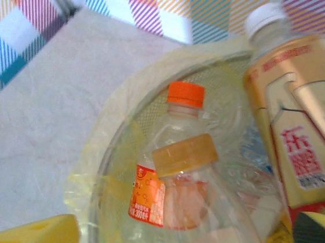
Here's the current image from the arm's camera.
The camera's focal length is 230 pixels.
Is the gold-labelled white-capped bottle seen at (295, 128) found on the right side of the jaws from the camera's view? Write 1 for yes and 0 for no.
1
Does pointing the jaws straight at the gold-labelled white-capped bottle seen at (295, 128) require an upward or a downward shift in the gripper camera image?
up
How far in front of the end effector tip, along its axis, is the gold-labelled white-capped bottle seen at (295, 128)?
0.060 meters
